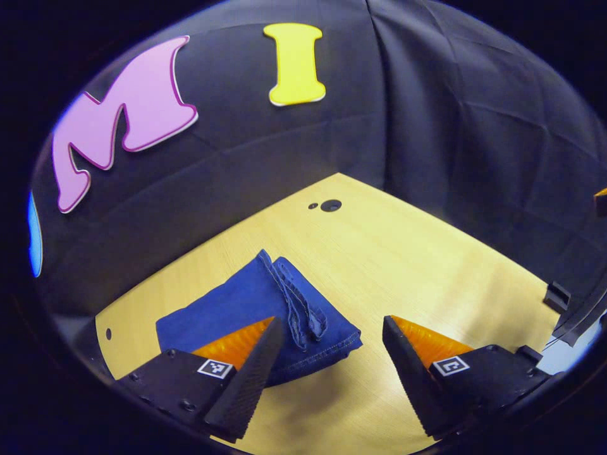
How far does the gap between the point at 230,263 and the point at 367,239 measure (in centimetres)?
32.2

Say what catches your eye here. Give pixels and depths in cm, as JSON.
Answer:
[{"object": "table", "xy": [407, 265], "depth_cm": 36.0}]

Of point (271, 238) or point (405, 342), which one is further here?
point (271, 238)

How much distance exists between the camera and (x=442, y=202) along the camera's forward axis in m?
0.579

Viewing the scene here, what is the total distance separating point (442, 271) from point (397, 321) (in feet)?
0.996

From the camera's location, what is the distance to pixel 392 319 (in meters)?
0.114

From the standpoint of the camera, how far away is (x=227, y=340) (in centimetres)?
9.6

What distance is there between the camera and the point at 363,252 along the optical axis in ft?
1.354

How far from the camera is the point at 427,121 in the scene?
450 mm

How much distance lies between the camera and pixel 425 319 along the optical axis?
254 mm

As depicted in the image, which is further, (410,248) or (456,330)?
(410,248)

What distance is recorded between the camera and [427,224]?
44.1cm

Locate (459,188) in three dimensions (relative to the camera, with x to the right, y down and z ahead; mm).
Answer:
(505, -152, 508)

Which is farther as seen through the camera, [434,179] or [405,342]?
[434,179]

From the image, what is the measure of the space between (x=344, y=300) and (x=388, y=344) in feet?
0.755

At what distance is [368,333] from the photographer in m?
0.263

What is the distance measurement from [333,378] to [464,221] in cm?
67.5

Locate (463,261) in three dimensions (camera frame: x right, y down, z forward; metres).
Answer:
(0.336, 0.083, 0.325)
